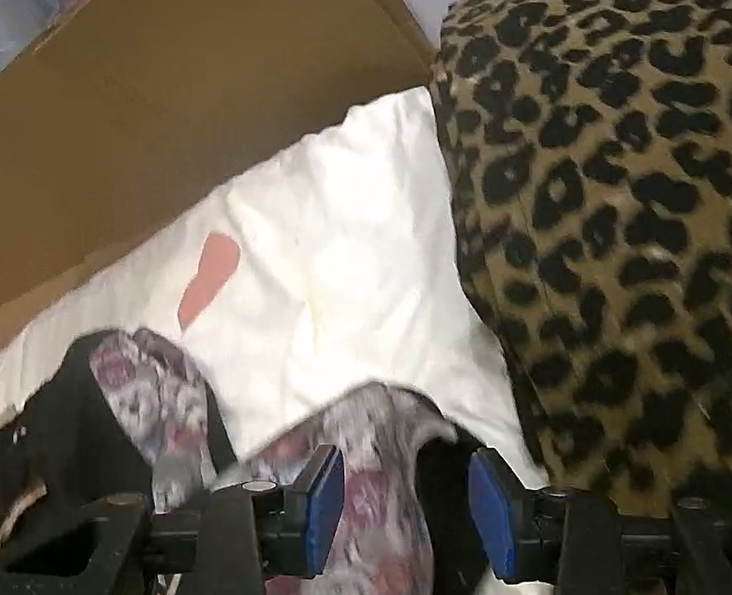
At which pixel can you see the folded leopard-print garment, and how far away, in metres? column 700, row 214, 0.187 m
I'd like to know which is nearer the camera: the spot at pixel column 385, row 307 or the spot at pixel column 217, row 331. spot at pixel column 385, row 307
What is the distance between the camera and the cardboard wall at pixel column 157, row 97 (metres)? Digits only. 0.444
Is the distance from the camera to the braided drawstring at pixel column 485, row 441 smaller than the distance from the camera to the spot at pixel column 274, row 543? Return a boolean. Not in the image
